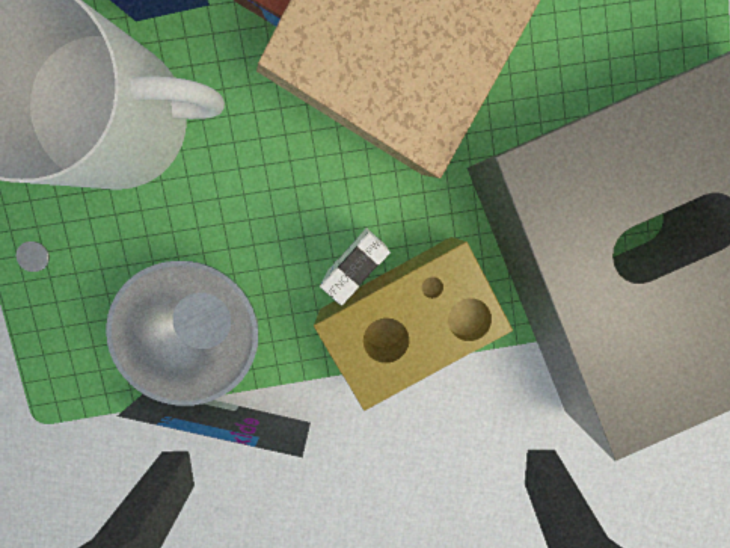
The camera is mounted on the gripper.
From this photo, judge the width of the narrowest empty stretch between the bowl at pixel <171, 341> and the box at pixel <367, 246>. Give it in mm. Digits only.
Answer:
43
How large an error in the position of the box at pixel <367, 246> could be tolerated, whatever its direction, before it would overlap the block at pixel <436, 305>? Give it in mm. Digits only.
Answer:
5
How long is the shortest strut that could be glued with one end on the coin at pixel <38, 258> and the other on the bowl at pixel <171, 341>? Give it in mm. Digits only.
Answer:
62
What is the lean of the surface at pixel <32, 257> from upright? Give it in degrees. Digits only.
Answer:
90
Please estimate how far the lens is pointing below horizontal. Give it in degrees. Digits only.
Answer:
82
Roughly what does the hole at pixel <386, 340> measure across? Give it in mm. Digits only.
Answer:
26
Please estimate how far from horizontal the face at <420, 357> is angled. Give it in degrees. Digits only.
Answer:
0
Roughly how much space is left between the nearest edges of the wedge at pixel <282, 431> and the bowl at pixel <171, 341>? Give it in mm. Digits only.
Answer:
8
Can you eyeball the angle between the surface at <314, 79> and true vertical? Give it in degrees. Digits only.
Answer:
75
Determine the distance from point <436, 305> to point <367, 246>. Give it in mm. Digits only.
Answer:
54
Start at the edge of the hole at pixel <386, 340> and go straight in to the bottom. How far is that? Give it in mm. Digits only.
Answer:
31
